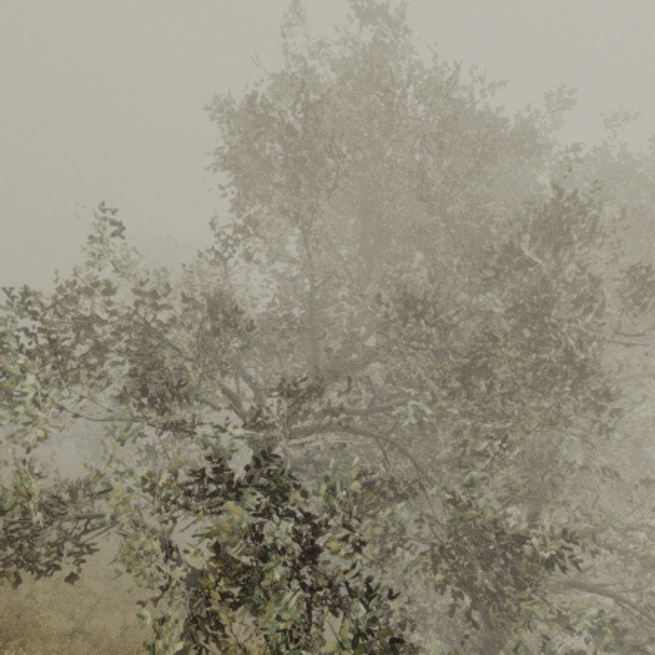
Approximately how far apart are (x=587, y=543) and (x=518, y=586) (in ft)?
4.39

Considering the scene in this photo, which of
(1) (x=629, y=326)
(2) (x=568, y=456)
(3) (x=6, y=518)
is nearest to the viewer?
(3) (x=6, y=518)

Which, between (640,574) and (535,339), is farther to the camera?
(640,574)

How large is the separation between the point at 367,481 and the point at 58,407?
4.50 m

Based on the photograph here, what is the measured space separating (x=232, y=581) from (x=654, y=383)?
1977 centimetres

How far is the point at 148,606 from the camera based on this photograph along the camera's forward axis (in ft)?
44.0

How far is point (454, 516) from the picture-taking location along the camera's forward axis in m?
6.53

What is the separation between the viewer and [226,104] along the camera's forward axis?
10.3 meters

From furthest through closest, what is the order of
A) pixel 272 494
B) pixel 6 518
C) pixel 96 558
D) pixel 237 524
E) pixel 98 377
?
pixel 96 558, pixel 98 377, pixel 6 518, pixel 237 524, pixel 272 494

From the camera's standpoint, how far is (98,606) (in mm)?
10811

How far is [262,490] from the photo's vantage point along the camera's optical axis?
5.87m

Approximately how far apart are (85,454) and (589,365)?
28.5 metres

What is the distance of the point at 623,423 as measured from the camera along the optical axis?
42.2ft

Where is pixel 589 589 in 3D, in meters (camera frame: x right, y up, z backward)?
(5.60, -5.54, -9.65)

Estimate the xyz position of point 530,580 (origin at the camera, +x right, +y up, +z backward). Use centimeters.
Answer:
(344, -423, -774)

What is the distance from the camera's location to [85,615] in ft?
35.3

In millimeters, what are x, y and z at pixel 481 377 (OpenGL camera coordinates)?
(2560, -810, -7545)

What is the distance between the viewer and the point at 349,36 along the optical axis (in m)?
9.00

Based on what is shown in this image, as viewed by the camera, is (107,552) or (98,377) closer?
(98,377)

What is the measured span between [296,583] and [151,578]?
2.12m

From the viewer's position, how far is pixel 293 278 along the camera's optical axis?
41.8ft

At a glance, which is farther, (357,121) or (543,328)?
(357,121)

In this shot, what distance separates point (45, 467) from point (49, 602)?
3.35 metres
